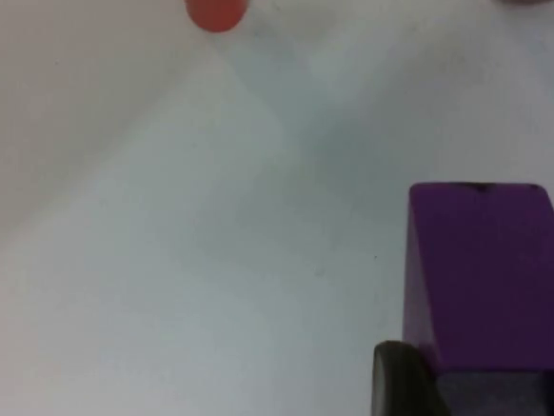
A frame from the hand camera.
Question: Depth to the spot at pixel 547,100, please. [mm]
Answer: approx. 294 millimetres

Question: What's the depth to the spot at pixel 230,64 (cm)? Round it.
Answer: approx. 28 centimetres

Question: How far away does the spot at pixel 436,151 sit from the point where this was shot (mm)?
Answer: approx. 289 millimetres

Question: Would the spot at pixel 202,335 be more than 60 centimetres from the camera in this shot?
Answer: no

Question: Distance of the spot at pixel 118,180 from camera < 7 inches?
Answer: no

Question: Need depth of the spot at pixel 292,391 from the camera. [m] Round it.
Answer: approx. 0.28 metres

